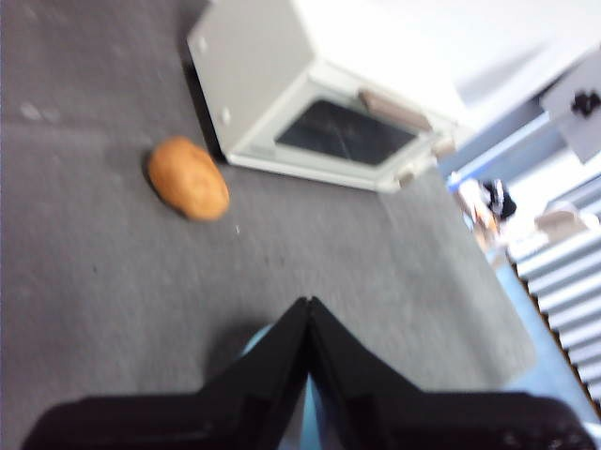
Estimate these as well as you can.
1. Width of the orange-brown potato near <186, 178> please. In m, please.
About 0.064 m.
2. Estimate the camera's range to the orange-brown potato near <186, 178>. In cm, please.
About 42.4 cm.
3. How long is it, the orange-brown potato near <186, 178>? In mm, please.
About 94 mm.
